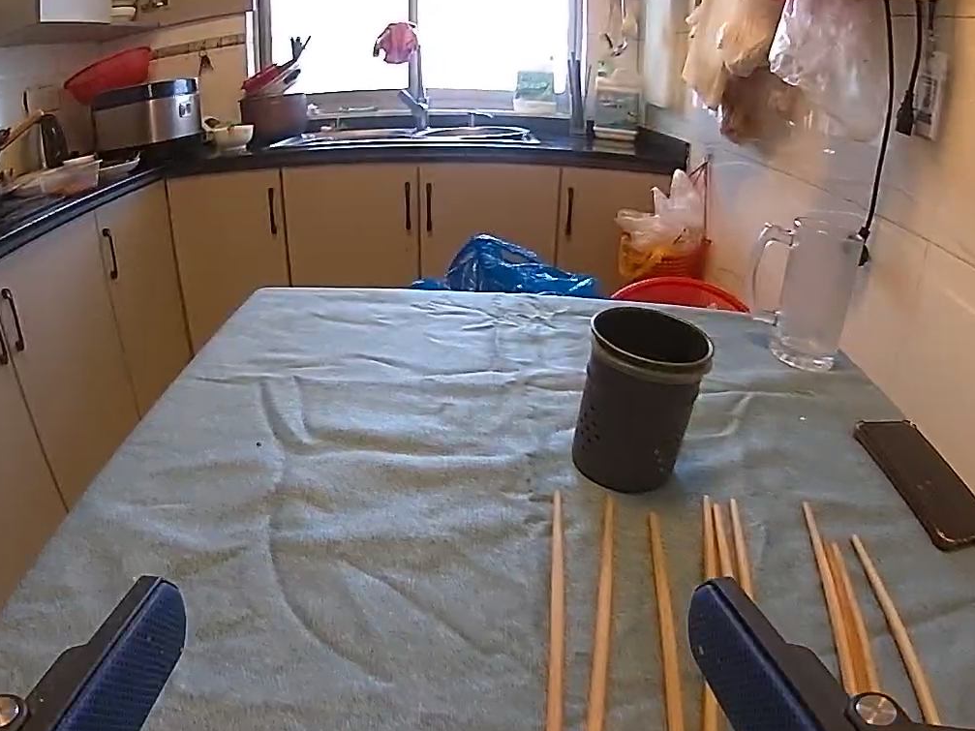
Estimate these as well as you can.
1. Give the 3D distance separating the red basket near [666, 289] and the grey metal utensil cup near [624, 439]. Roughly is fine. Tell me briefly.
Around 0.78 metres.
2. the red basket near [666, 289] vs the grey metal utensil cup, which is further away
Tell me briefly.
Farther: the red basket
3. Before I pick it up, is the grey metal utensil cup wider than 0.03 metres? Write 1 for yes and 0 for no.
1
